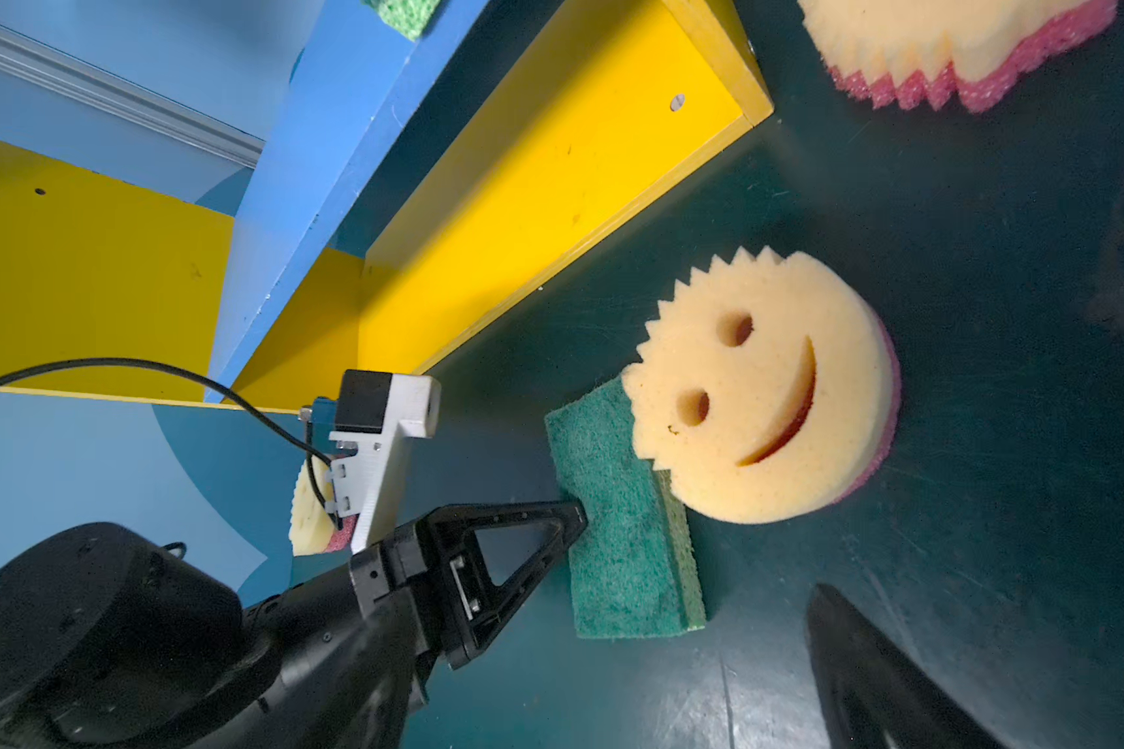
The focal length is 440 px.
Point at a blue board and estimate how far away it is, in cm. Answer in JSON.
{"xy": [364, 77], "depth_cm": 20.9}
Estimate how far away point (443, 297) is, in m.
0.408
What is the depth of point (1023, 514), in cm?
14.1
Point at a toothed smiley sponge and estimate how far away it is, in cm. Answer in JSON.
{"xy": [761, 384], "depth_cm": 16.5}
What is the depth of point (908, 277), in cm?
17.3
